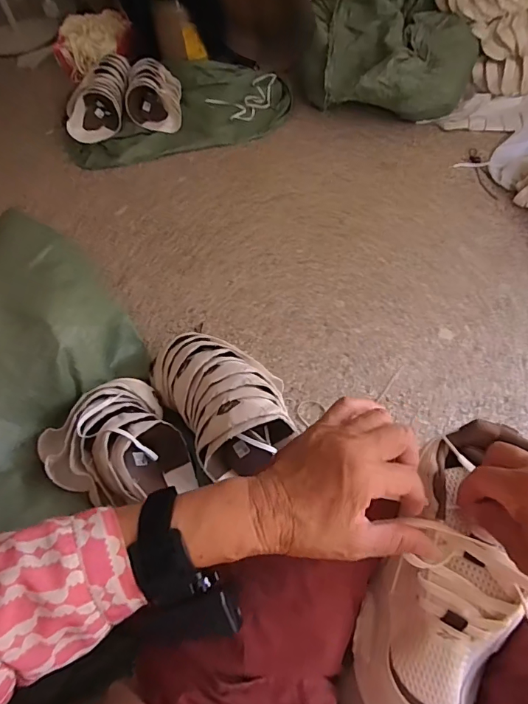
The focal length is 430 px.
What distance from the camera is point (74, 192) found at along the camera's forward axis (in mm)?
1284

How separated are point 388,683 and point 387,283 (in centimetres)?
89.0

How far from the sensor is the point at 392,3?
4.529 feet

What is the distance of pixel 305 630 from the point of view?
31.7 cm

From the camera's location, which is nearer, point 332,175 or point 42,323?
point 42,323

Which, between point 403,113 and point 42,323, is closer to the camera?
point 42,323

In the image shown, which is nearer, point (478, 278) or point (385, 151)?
point (478, 278)

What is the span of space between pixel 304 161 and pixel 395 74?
37.1 centimetres

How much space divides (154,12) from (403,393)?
1.559 m

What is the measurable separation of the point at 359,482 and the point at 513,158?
53.35 inches

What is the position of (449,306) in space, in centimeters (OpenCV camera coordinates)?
(43.9, -10.7, 101.0)

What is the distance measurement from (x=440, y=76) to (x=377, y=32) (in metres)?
0.260

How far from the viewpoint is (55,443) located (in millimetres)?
728

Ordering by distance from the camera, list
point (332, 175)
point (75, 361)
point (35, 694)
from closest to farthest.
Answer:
point (35, 694), point (75, 361), point (332, 175)

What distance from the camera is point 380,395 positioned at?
0.898 meters

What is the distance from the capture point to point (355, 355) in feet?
3.121

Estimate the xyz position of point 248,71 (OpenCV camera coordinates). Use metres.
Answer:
(-0.056, -1.036, 1.576)

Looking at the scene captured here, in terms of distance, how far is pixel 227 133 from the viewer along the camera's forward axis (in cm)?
143.7

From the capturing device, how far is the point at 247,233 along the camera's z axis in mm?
1198

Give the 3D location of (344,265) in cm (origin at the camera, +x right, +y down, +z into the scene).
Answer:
(20.8, -22.6, 111.2)

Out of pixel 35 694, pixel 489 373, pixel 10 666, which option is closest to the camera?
pixel 10 666

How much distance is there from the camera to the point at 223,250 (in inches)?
45.75

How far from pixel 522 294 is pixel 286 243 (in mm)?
597
